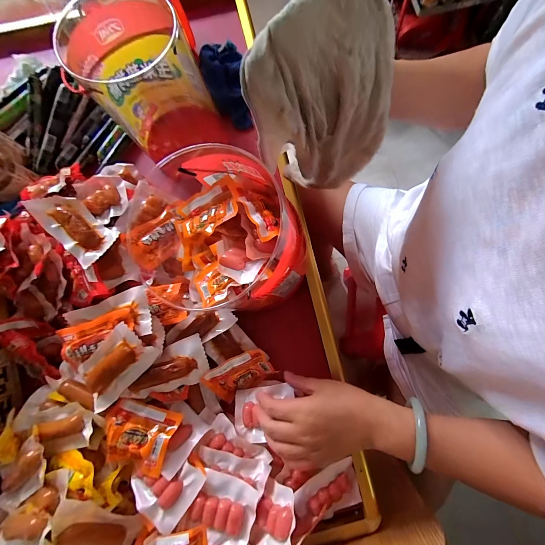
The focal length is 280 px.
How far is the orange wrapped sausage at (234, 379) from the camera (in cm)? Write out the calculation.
Edges: (211, 391), (268, 357)
Actual span ≈ 9.2 cm
Span in the image = √((268 − 211)² + (391 − 357)²) = 66 px
Depth = focal length × actual span / span in the image = 280 × 9.2 / 66 = 39.0 cm
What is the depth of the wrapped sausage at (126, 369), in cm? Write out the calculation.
Edges: (162, 338), (93, 407)
Actual span ≈ 11.6 cm
Span in the image = √((162 − 93)² + (407 − 338)²) = 98 px
Depth = focal length × actual span / span in the image = 280 × 11.6 / 98 = 33.1 cm
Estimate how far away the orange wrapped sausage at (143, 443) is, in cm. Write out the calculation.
Edges: (168, 410), (140, 477)
Actual span ≈ 8.8 cm
Span in the image = √((168 − 140)² + (477 − 410)²) = 73 px
Depth = focal length × actual span / span in the image = 280 × 8.8 / 73 = 33.8 cm
